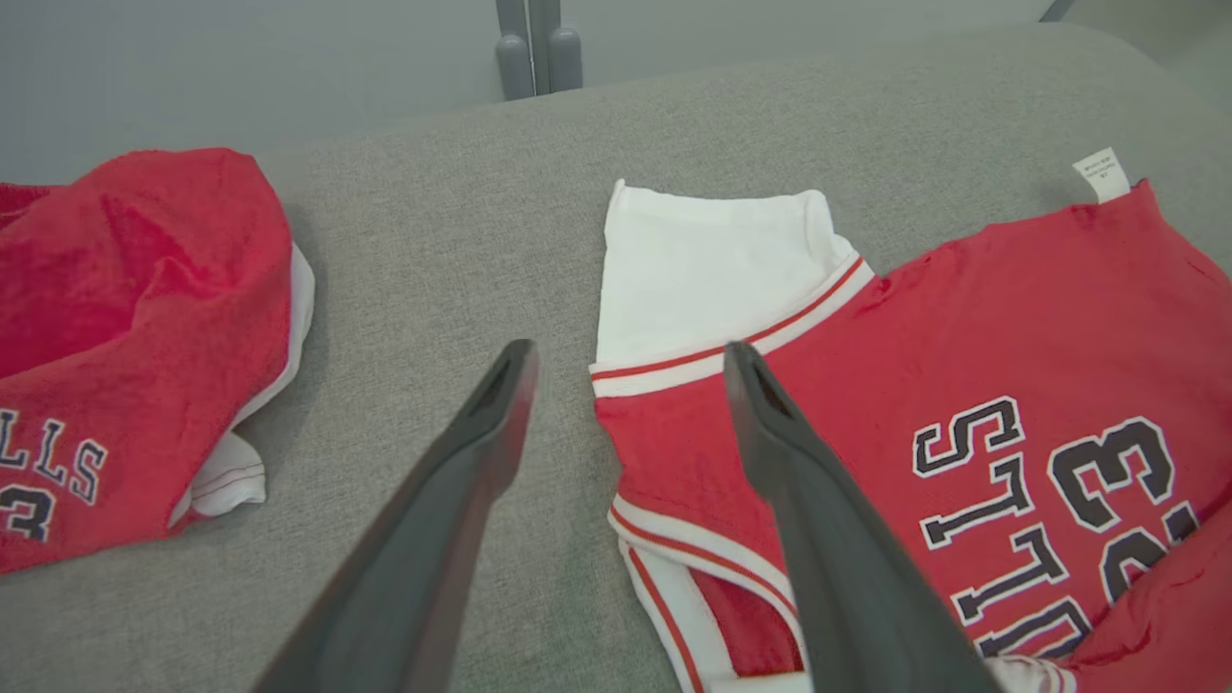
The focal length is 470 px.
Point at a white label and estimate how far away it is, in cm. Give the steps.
Position in the image: (1097, 166)
Edge pixels: (1091, 155), (1113, 199)
Apparent span = √((1113 − 1091)² + (199 − 155)²) = 49 px
Physical span ≈ 3.2 cm
Distance = focal length × physical span / apparent span = 470 × 3.2 / 49 = 30.7 cm
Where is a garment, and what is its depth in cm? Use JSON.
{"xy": [156, 285], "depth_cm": 17.9}
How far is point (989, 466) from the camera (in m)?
0.223
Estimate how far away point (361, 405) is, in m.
0.218
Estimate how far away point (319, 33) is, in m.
0.493
